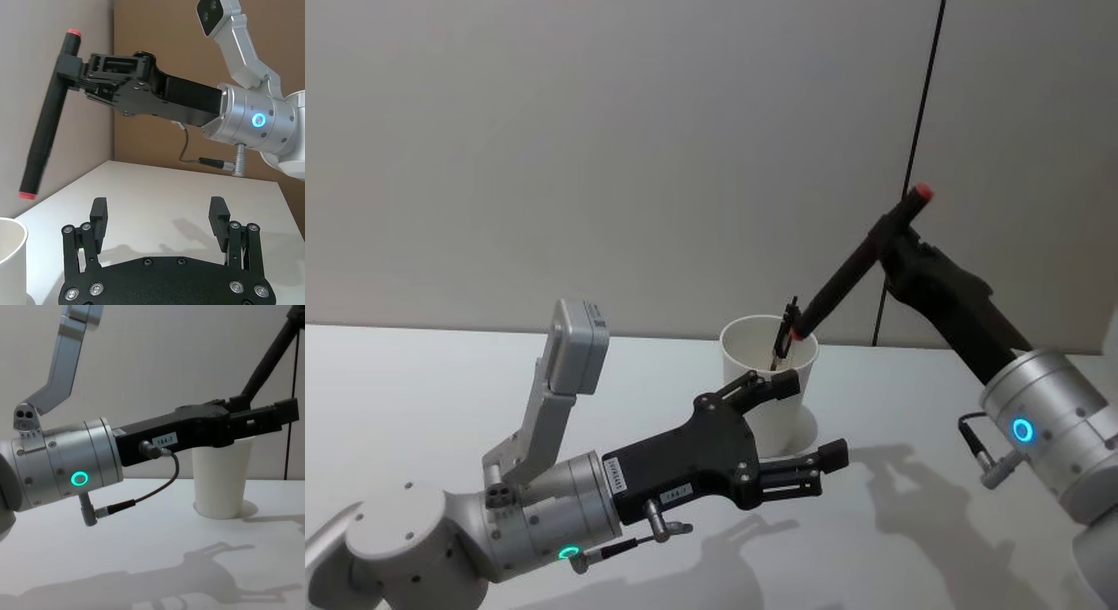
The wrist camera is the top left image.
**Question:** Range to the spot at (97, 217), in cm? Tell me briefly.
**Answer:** From the viewpoint of this photo, the spot at (97, 217) is 15.8 centimetres away.

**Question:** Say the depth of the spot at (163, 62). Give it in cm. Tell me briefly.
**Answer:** The distance between the lens and the spot at (163, 62) is 73.0 centimetres.

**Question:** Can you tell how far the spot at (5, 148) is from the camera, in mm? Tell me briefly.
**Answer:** Measured from the camera, the spot at (5, 148) is 434 millimetres away.

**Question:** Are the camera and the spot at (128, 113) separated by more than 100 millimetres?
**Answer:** yes

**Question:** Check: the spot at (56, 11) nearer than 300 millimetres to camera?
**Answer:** no

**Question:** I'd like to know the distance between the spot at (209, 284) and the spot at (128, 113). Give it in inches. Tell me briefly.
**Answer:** The spot at (128, 113) lies at a distance from the spot at (209, 284) of about 7.3 inches.

